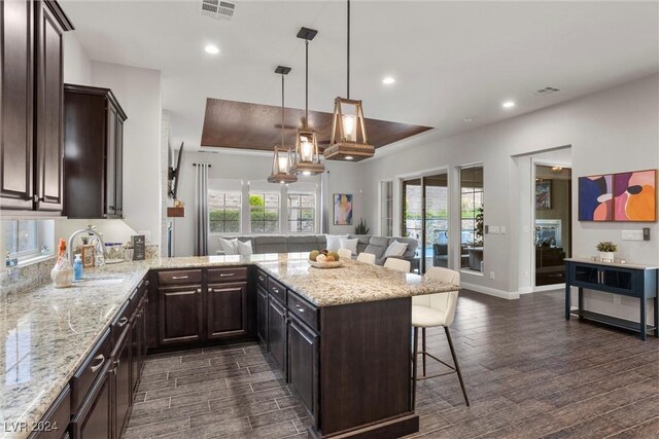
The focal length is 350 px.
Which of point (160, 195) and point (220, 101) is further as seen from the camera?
point (220, 101)

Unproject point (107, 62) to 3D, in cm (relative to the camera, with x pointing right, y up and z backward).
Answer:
(-232, 165, -367)

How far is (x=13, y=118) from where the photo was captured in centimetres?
136

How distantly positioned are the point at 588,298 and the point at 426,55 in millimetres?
3815

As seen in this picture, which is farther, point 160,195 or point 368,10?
point 160,195

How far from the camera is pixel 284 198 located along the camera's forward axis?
9.28 meters

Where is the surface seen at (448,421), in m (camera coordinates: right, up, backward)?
(0.78, -1.32, -2.29)

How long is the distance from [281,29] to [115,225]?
8.42 ft

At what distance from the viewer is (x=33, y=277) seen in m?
2.33

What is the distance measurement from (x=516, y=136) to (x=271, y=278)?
4671 millimetres

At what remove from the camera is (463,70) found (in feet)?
12.8

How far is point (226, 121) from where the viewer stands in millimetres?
6047

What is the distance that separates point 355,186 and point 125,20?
7508 mm

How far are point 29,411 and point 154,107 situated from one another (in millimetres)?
3602

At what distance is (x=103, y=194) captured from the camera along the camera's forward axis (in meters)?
2.80

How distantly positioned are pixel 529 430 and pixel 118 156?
12.8 ft

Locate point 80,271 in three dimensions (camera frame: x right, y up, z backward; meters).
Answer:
(-1.83, -0.39, -2.59)

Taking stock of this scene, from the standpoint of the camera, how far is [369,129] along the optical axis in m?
6.56

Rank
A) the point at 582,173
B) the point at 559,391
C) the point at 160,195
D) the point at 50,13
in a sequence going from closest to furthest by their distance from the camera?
the point at 50,13 < the point at 559,391 < the point at 160,195 < the point at 582,173

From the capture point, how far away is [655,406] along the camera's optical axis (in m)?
2.46

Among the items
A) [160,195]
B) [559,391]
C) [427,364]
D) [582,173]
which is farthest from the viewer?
[582,173]

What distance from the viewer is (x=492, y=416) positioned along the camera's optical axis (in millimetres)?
2340

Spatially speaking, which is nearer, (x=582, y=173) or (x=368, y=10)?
(x=368, y=10)
